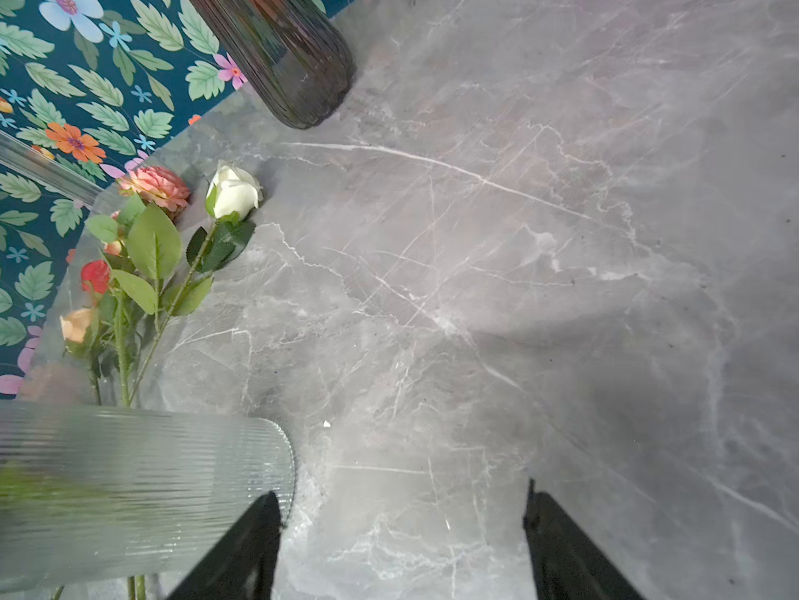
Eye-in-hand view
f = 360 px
To close the horizontal gap between the white rose located at (237, 187) and the gripper by moving only the white rose located at (237, 187), should it be shifted right or left?
Options: left | right
right
Suppose the white rose located at (237, 187) moved straight down the image without any sideways drift. Would it end up in the left half of the frame?
Options: yes | no
yes
Should someone push the vase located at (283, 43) leftward, as the camera sees it, to bring it within the gripper's reach?
Options: no | yes
no
Which gripper side, right or left, should face the vase for a sideways push, as the camera sees it?
Options: right | left
left
